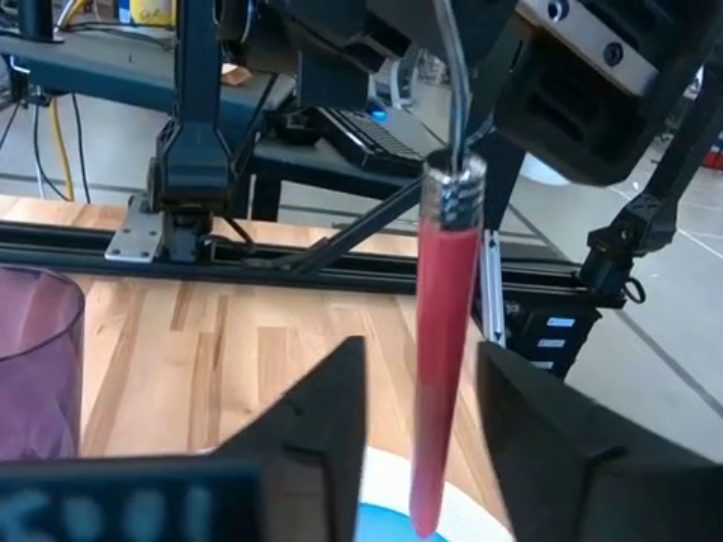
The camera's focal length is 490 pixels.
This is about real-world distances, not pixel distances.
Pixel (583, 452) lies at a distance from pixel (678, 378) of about 2324 mm.
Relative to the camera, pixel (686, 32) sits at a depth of 130 mm.
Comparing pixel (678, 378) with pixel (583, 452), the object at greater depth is pixel (678, 378).
